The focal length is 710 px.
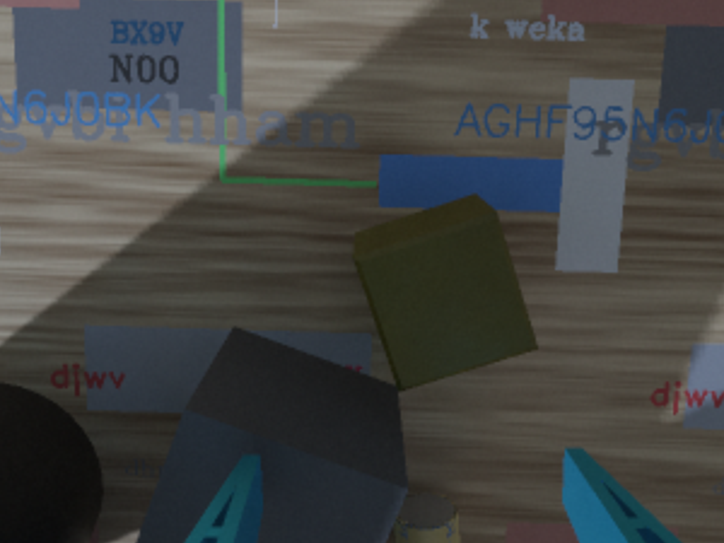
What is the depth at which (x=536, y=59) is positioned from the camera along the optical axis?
18.7 cm

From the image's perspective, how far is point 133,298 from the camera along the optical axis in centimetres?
20.4

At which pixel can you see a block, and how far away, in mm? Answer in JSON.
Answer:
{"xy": [305, 534], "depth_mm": 158}

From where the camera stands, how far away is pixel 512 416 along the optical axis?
212 millimetres

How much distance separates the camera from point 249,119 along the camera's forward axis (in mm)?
192

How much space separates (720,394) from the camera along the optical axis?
0.209 m

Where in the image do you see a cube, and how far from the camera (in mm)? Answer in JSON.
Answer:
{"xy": [442, 290], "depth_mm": 167}

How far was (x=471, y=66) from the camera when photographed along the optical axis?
0.617 ft
